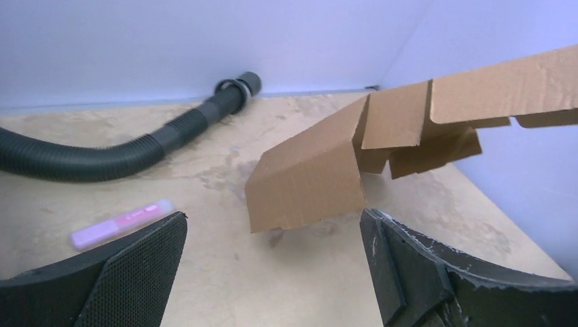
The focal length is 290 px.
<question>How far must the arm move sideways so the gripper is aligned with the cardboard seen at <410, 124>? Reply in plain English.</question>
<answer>Probably 104 millimeters right.</answer>
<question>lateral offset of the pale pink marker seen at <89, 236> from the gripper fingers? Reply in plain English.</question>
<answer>231 millimeters left, more or less.</answer>
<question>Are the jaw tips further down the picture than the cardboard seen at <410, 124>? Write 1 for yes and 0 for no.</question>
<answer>1.</answer>
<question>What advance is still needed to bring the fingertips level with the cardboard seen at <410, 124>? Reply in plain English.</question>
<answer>103 millimeters along the approach axis.</answer>
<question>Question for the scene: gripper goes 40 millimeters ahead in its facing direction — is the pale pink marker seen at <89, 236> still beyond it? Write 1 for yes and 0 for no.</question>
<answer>1</answer>
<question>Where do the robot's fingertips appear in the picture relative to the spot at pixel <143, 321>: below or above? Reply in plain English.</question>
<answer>The robot's fingertips appear above the spot at pixel <143, 321> in the picture.</answer>
